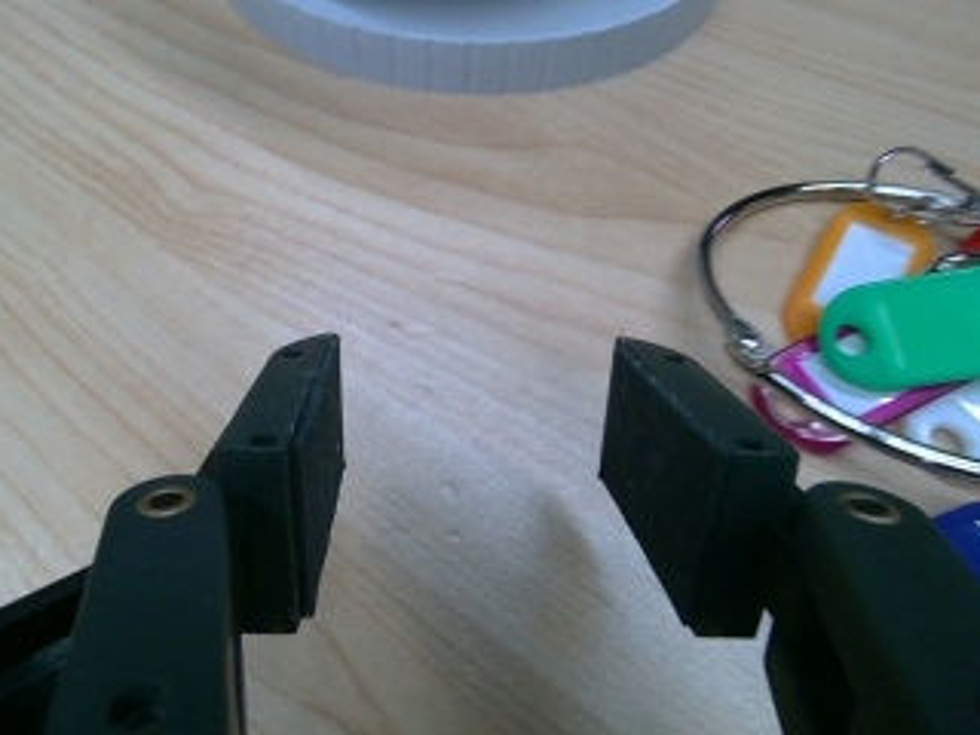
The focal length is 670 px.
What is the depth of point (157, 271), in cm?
14.9
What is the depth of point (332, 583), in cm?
11.5
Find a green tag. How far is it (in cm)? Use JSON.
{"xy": [975, 323], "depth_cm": 12.5}
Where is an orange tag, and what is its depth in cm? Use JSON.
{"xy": [874, 246], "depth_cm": 14.7}
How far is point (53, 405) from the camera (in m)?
0.13
